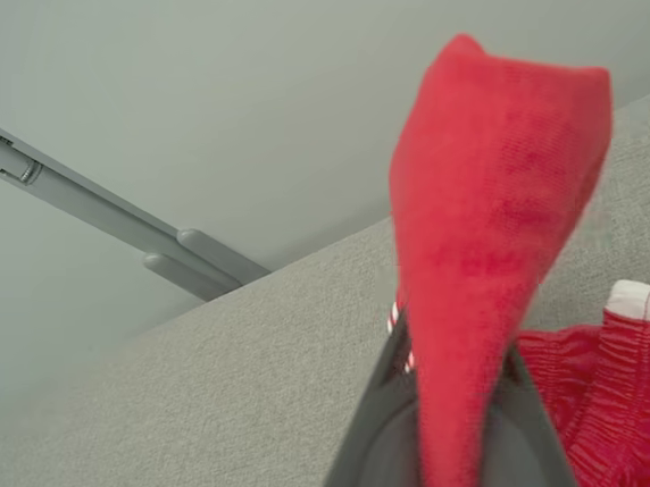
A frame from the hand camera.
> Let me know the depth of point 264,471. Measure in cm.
28.8 cm
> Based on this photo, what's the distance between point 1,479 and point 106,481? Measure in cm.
13.8 cm
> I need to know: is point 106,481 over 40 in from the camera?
no
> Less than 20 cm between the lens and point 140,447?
no
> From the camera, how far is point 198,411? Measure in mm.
346 mm
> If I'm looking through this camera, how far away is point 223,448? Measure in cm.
31.5 cm
